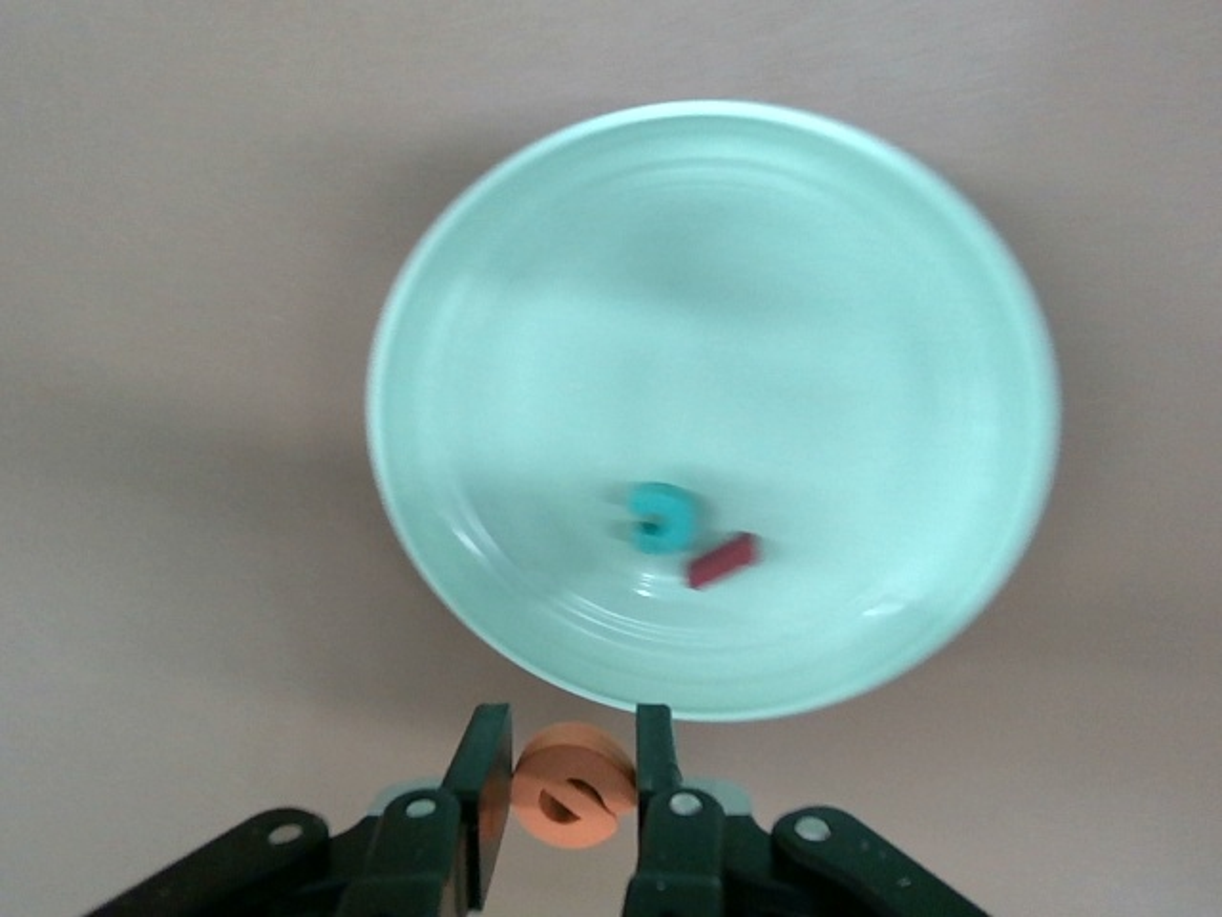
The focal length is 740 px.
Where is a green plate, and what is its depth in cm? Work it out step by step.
Position in the image: (736, 304)
Edges: (369, 410), (1056, 410)
Span in pixels = 1056 − 369 = 687 px
Physical span ≈ 19.6 cm
Depth = focal length × physical span ÷ span in pixels = 740 × 19.6 ÷ 687 = 21.1 cm
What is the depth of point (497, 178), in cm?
19.5
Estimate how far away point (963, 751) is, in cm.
29.2
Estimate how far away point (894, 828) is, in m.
0.314
